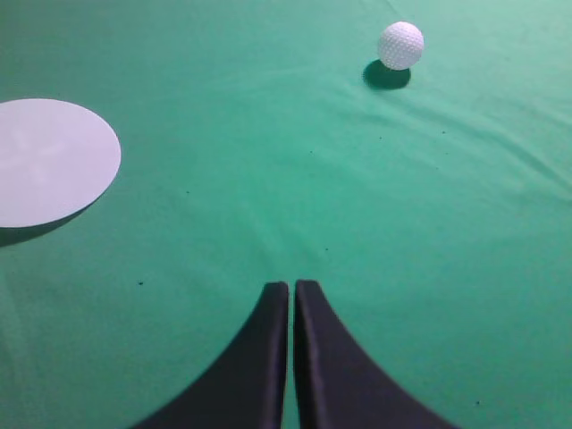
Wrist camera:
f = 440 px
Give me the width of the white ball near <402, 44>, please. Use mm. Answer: about 37 millimeters
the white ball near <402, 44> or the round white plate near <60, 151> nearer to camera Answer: the round white plate
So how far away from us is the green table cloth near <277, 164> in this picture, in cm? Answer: about 33.1 centimeters
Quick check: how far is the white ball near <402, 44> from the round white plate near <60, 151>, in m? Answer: about 0.285 meters
